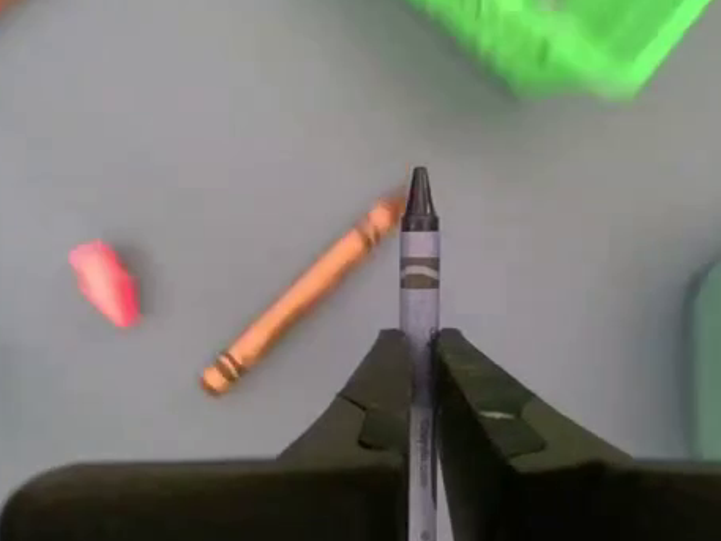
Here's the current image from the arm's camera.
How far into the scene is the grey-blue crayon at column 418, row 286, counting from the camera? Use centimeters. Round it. approx. 10 centimeters
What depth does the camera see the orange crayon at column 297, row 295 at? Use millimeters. approx. 163 millimeters
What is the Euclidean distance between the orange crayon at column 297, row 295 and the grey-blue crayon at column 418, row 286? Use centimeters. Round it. approx. 7 centimeters
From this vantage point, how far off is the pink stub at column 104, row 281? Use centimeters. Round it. approx. 16 centimeters
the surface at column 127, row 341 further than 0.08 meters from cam yes
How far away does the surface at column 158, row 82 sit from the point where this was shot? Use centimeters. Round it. approx. 16 centimeters
